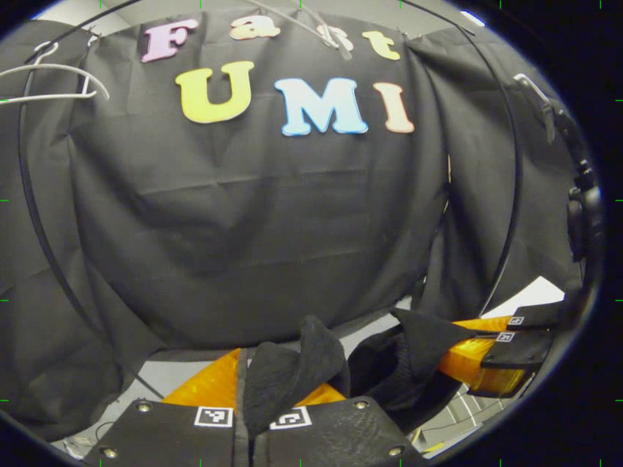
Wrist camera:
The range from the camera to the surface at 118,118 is 21.6 inches.
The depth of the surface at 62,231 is 19.7 inches.
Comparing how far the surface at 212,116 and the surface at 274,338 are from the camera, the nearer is the surface at 212,116.
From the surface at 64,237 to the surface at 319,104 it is 44.6 inches.
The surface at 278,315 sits 37.1 inches from the camera.
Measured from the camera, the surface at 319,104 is 29.4 inches away.
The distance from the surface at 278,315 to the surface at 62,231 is 38.6 inches.
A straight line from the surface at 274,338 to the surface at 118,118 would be 50.2 inches long.
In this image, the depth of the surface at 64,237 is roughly 19.9 inches.
